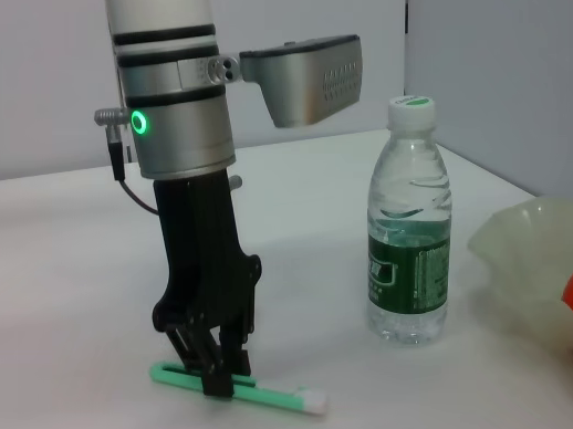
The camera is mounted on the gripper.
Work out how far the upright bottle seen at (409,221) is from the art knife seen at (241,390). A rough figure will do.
roughly 157 millimeters

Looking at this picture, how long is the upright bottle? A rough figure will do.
roughly 181 millimeters

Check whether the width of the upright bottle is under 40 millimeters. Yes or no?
no

